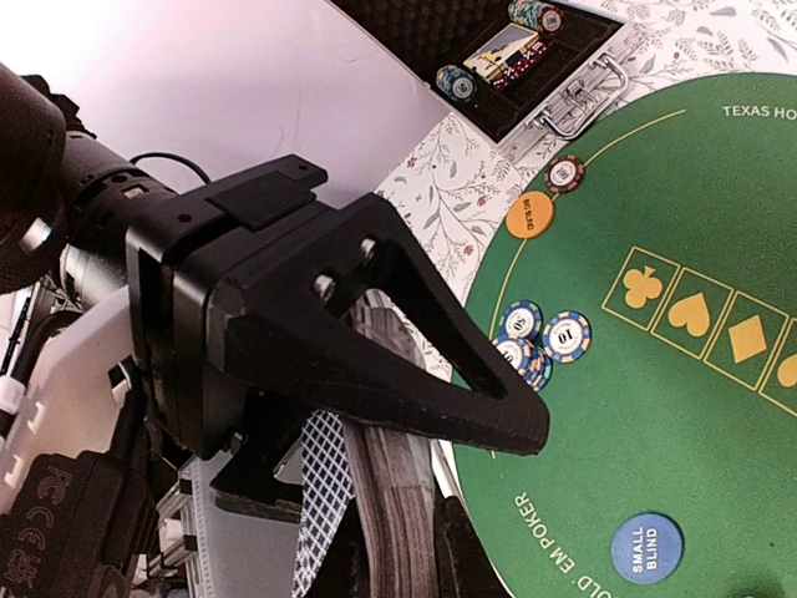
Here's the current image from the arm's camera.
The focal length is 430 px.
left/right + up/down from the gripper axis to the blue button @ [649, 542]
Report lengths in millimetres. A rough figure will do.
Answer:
right: 158 mm, down: 144 mm
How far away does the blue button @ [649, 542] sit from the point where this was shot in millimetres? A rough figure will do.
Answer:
208 mm
